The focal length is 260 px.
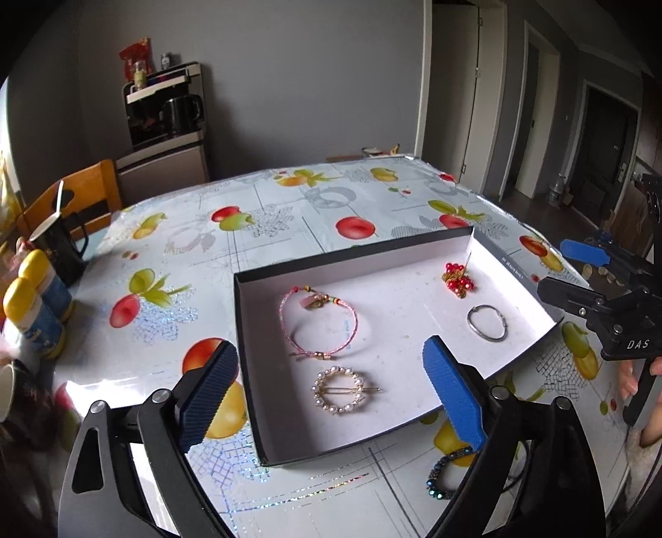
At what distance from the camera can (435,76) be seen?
57.46 inches

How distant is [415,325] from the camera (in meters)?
0.229

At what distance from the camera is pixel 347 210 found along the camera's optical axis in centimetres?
39.4

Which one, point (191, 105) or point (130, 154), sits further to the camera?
point (191, 105)

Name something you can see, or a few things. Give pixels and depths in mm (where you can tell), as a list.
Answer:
- pink cord bracelet (320, 323)
- pearl hair clip (340, 389): 184 mm
- fruit-print tablecloth (289, 199): 423 mm
- silver bangle (488, 323)
- shallow box (248, 323)
- dark beaded bracelet (445, 476)

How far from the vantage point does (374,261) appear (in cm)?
27.1

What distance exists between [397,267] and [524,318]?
166 mm

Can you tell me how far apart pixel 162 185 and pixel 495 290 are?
1.092 meters

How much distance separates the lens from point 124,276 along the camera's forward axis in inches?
11.08

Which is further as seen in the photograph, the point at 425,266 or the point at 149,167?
the point at 149,167

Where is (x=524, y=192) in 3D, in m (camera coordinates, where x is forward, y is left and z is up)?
(2.456, -2.482, 1.050)

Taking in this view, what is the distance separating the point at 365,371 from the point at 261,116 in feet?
4.328

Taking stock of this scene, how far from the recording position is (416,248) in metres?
0.281

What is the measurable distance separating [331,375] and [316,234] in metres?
0.202

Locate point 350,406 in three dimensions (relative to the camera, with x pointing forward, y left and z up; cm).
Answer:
(17.1, -1.4, -9.8)

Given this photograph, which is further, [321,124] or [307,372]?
[321,124]

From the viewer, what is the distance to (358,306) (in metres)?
0.246

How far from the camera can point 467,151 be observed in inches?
77.57
